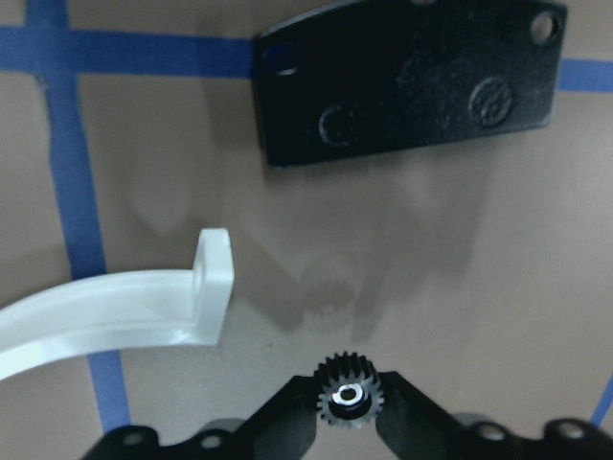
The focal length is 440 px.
Lining my fingers up with the flat black plate at (407, 80) takes a sideways move of 14 millimetres to the right.
The straight-line distance between the gripper tips and the small black toothed bearing gear at (350, 399) is 18 millimetres.
Relative to where the jaws point in the wrist view, the flat black plate at (407, 80) is 102 millimetres up.
The range from the camera to the flat black plate at (407, 80) is 120 millimetres.
